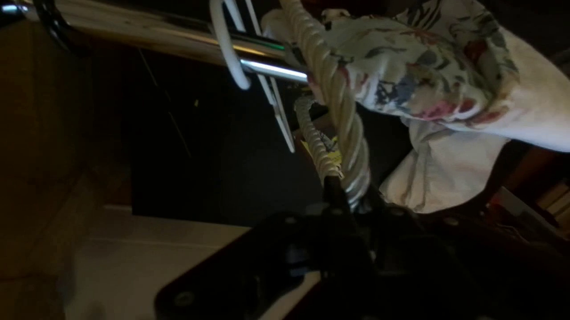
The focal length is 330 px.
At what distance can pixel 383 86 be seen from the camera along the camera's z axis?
20.0 centimetres

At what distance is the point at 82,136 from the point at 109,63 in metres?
0.179

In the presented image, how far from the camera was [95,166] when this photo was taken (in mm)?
803

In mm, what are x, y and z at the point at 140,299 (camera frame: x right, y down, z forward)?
(-454, 429, 1015)

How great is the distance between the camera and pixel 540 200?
1426 millimetres

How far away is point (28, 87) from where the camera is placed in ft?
1.851

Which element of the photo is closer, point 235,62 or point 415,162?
point 235,62

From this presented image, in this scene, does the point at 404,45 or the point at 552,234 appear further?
the point at 552,234

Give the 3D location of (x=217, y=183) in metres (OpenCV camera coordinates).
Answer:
(-0.157, 0.051, 0.740)

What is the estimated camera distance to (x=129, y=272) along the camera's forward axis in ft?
3.524

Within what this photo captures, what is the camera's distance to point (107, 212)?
49.03 inches

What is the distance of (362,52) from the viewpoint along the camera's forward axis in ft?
0.701

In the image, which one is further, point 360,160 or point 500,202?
point 500,202

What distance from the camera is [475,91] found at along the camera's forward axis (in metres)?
0.217

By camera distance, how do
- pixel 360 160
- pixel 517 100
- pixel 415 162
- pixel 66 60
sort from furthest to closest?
pixel 415 162
pixel 66 60
pixel 517 100
pixel 360 160

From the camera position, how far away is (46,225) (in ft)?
2.122

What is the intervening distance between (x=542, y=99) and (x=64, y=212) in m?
0.816

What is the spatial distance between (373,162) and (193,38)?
635 millimetres

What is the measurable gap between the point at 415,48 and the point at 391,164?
1.772 feet

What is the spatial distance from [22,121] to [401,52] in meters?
0.674

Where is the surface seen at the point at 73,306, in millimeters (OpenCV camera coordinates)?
(-616, 419, 942)

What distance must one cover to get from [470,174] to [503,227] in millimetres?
1051

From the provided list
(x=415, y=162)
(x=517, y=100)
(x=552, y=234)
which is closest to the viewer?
(x=517, y=100)
